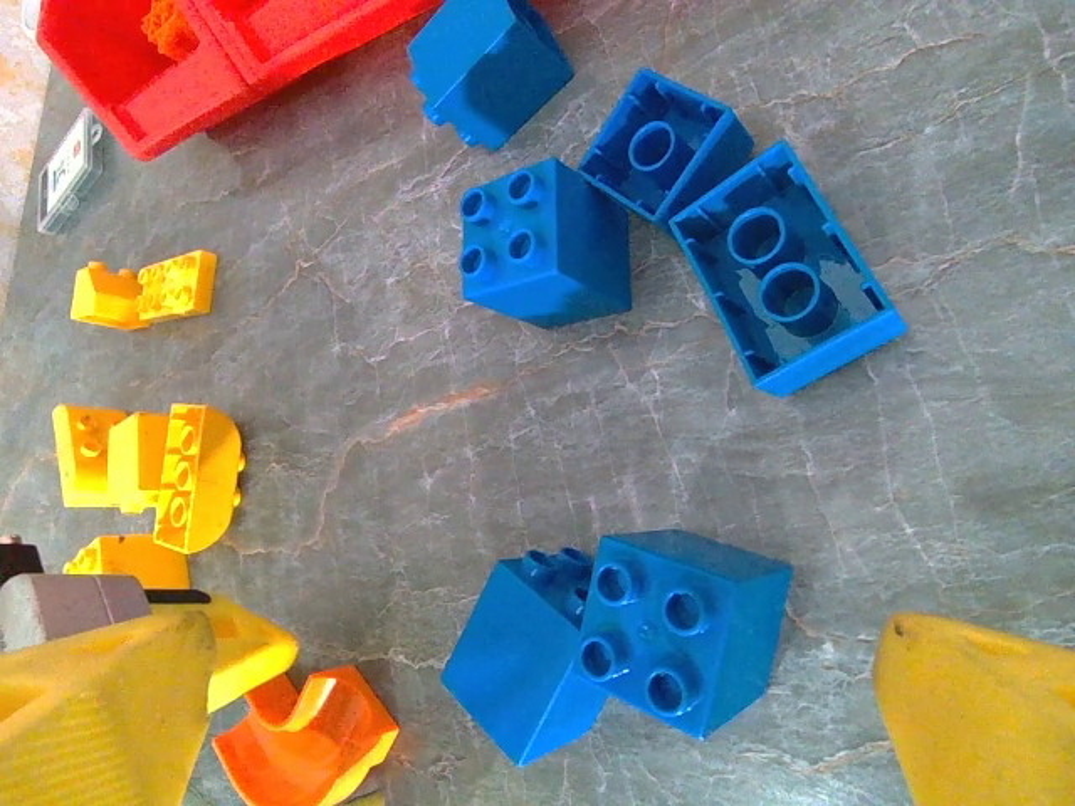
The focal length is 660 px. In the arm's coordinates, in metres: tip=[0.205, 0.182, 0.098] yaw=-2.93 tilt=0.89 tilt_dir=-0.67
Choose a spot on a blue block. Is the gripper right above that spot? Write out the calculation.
Blue block: at (684, 608)
Going straight down, the gripper lands at: (683, 612)
Offset right in the picture ≈ -0.001 m
Offset up in the picture ≈ 0.000 m
Picture right, in the arm's axes = (cos(yaw), sin(yaw)) = (cos(-2.93), sin(-2.93)) = (-0.978, -0.210)
Picture up, in the arm's axes = (-sin(yaw), cos(yaw)) = (0.210, -0.978)
Move = offset right × picture right + offset up × picture up = -0.001 × (-0.978, -0.210) + 0.000 × (0.210, -0.978) = (0.001, 0.000) m
Goal = tip + move = (0.205, 0.182) + (0.001, 0.000) = (0.206, 0.182) m
Distance to move = √(0.001² + 0.000²) = 0.001 m
Lined up (within 0.02 m)? 0.001 < 0.02, so yes
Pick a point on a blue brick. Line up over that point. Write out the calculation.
Blue brick: at (509, 675)
Going straight down, the gripper lands at: (683, 612)
Offset right in the picture ≈ -0.051 m
Offset up in the picture ≈ -0.020 m
Picture right, in the arm's axes = (cos(yaw), sin(yaw)) = (cos(-2.93), sin(-2.93)) = (-0.978, -0.210)
Picture up, in the arm's axes = (-sin(yaw), cos(yaw)) = (0.210, -0.978)
Move = offset right × picture right + offset up × picture up = -0.051 × (-0.978, -0.210) + (-0.020) × (0.210, -0.978) = (0.046, 0.030) m
Goal = tip + move = (0.205, 0.182) + (0.046, 0.030) = (0.251, 0.212) m
Distance to move = √(0.046² + 0.030²) = 0.055 m
Lined up before moving (within 0.02 m)? 0.055 ≥ 0.02, so no
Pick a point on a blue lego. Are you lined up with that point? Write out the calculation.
Blue lego: at (803, 309)
Going straight down, the gripper lands at: (683, 612)
Offset right in the picture ≈ 0.020 m
Offset up in the picture ≈ 0.064 m
Picture right, in the arm's axes = (cos(yaw), sin(yaw)) = (cos(-2.93), sin(-2.93)) = (-0.978, -0.210)
Picture up, in the arm's axes = (-sin(yaw), cos(yaw)) = (0.210, -0.978)
Move = offset right × picture right + offset up × picture up = 0.020 × (-0.978, -0.210) + 0.064 × (0.210, -0.978) = (-0.006, -0.067) m
Goal = tip + move = (0.205, 0.182) + (-0.006, -0.067) = (0.199, 0.115) m
Distance to move = √((-0.006)² + (-0.067)²) = 0.067 m
Lined up (within 0.02 m)? 0.067 ≥ 0.02, so no
